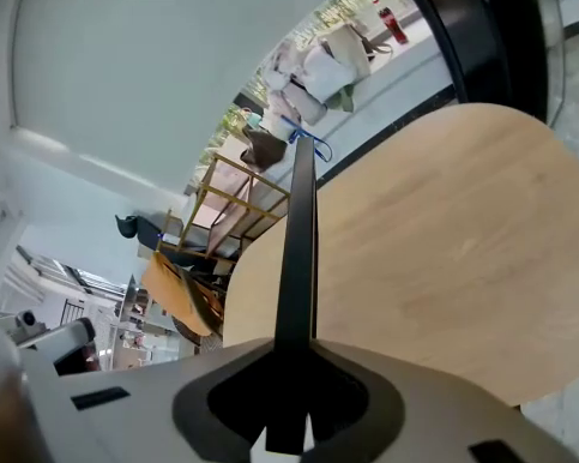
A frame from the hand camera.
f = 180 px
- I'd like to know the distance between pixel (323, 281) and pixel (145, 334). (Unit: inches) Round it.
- 148 in
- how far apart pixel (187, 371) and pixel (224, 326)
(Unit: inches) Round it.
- 27 in
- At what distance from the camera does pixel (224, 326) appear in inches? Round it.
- 25 in
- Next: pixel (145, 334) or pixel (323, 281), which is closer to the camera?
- Pixel (323, 281)
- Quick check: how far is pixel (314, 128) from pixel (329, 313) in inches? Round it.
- 35 in
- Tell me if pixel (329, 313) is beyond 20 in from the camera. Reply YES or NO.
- NO
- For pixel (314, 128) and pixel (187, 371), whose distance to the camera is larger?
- Pixel (314, 128)
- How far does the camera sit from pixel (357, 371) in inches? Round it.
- 2 in
